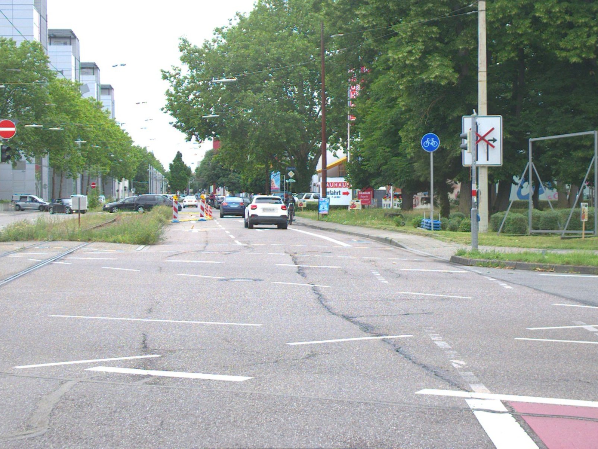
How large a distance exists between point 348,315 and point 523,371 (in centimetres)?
529

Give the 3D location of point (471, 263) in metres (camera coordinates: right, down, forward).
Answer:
(3.93, 0.88, 29.31)

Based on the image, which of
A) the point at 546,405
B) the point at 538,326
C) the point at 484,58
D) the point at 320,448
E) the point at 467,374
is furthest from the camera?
the point at 484,58

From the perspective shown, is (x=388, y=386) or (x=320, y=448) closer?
(x=320, y=448)

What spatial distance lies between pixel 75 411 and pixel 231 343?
14.0 ft

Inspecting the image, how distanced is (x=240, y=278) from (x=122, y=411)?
14429 millimetres

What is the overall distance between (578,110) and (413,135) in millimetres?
8560

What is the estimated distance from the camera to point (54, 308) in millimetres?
17444

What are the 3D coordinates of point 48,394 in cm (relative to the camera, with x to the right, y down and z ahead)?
(-191, 129, 974)

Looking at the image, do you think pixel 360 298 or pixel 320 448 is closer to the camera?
pixel 320 448

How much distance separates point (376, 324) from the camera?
50.0 feet

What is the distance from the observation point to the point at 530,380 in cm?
1060

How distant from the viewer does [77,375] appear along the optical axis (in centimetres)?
1082

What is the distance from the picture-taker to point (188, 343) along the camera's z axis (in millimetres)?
13322

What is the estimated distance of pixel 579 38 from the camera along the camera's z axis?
5559 cm

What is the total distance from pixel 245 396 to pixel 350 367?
202 cm

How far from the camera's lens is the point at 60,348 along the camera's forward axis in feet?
41.7

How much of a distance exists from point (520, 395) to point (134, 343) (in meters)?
4.83

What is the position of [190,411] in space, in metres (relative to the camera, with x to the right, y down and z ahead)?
(-0.76, 1.30, 8.97)

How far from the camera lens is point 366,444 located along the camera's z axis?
790 cm

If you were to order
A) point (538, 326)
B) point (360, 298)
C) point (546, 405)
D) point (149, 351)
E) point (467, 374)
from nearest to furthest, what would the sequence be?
point (546, 405), point (467, 374), point (149, 351), point (538, 326), point (360, 298)

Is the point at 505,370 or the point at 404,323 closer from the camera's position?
the point at 505,370

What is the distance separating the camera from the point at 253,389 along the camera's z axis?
10174 mm
